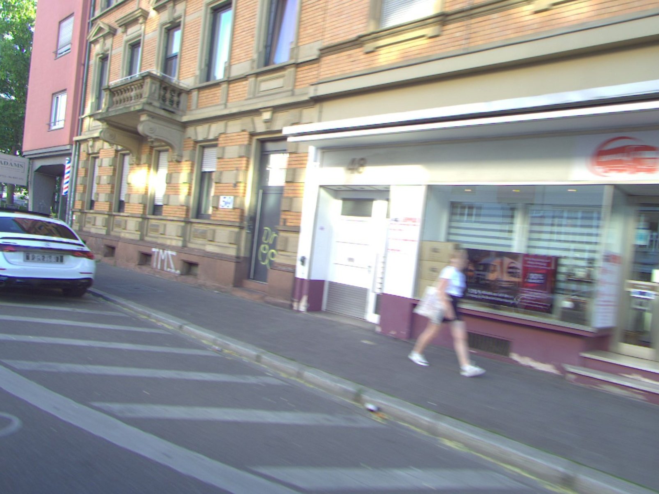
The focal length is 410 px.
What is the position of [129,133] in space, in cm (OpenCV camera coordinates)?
(-619, -338, 1324)

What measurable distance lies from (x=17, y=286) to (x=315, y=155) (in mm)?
5570

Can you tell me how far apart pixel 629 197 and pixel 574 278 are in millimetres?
1368

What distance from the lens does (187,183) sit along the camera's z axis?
38.3 feet

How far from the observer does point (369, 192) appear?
8.20 meters

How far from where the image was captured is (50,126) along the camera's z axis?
18.5 meters

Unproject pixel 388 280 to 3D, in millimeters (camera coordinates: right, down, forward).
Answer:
(1053, 571, 7184)

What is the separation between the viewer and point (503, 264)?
246 inches

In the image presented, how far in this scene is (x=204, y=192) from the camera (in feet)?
38.7

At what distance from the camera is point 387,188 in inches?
296

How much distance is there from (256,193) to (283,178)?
0.97 meters

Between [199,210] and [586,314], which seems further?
[199,210]

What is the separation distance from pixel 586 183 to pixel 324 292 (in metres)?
5.26

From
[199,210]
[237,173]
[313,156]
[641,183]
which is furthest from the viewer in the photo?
[199,210]

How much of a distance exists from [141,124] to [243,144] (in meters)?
3.19

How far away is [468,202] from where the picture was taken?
23.3 ft

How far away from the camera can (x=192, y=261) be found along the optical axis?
1110 cm

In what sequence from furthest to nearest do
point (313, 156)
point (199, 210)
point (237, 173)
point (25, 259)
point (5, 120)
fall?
point (5, 120)
point (199, 210)
point (237, 173)
point (313, 156)
point (25, 259)

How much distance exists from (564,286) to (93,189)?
55.0ft

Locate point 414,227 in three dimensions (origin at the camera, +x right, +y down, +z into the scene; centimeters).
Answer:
(147, -32, 688)

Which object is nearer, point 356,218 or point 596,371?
point 596,371

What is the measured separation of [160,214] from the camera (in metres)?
13.2

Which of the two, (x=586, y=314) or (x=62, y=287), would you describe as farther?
(x=62, y=287)
